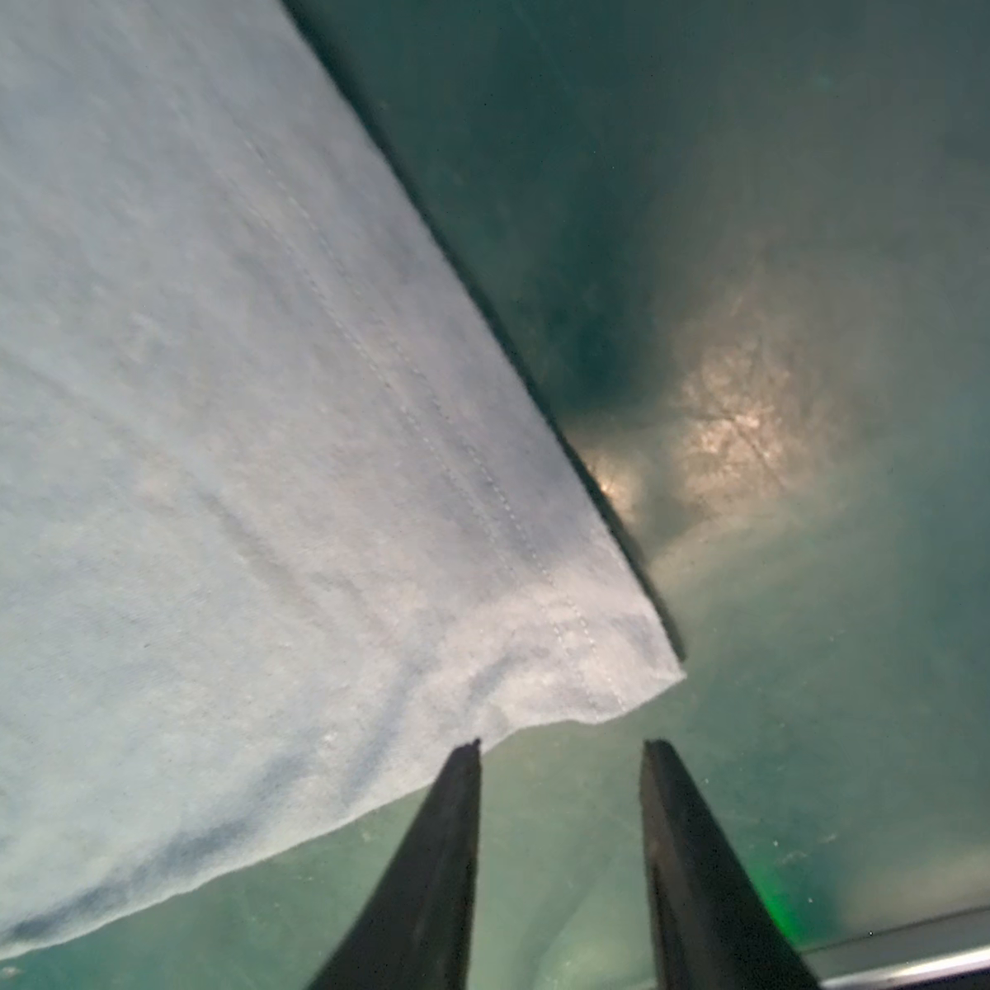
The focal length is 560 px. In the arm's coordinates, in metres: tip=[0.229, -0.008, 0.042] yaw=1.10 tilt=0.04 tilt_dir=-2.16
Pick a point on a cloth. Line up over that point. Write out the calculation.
Cloth: pixel (183, 541)
Where the gripper would land: (551, 637)
Gap right in the picture ≈ -0.076 m
Gap up in the picture ≈ 0.023 m
Picture right, in the arm's axes = (cos(yaw), sin(yaw)) = (cos(1.10), sin(1.10)) = (0.454, 0.891)
Picture up, in the arm's axes = (-sin(yaw), cos(yaw)) = (-0.891, 0.454)
Move = gap right × picture right + gap up × picture up = -0.076 × (0.454, 0.891) + 0.023 × (-0.891, 0.454) = (-0.055, -0.057) m
Goal = tip + move = (0.229, -0.008) + (-0.055, -0.057) = (0.174, -0.065) m
Length of the move = √((-0.055)² + (-0.057)²) = 0.079 m
Lined up to begin with (within 0.02 m)? 0.079 ≥ 0.02, so no
